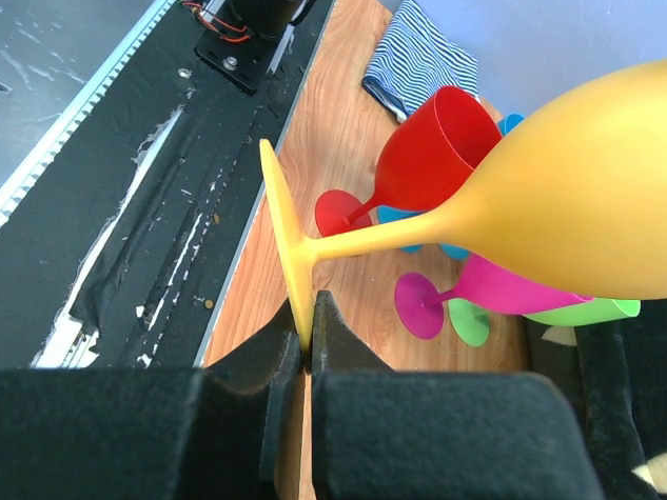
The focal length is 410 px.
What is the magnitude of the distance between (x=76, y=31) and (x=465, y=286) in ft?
1.298

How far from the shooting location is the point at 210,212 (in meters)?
0.342

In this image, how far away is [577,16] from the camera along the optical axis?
661mm

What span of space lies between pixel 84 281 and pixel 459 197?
247 mm

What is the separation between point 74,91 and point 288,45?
0.852 ft

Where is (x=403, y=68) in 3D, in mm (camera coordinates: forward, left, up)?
(595, -102, 265)

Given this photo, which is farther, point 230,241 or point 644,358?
point 644,358

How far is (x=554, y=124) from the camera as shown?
11.6cm

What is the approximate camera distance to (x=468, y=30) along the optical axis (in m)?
0.709

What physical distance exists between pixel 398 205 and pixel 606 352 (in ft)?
0.862

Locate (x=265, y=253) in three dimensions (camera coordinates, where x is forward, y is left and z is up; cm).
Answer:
(35.9, 6.0, -0.3)

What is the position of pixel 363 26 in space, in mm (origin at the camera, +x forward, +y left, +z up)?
(599, -44, 330)

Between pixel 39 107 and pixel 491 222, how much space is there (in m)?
0.317

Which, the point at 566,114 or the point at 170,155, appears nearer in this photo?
the point at 566,114

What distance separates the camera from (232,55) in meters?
0.409

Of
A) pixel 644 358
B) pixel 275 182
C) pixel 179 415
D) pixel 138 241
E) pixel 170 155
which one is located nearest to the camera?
pixel 179 415

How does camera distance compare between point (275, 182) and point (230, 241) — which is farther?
point (230, 241)

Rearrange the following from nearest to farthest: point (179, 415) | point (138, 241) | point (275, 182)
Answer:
1. point (179, 415)
2. point (275, 182)
3. point (138, 241)

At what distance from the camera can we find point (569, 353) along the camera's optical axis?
437 mm

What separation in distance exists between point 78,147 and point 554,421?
1.117 ft

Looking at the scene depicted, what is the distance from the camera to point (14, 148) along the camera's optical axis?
0.877ft

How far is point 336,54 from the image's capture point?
0.532m

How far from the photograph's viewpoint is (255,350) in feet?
0.289
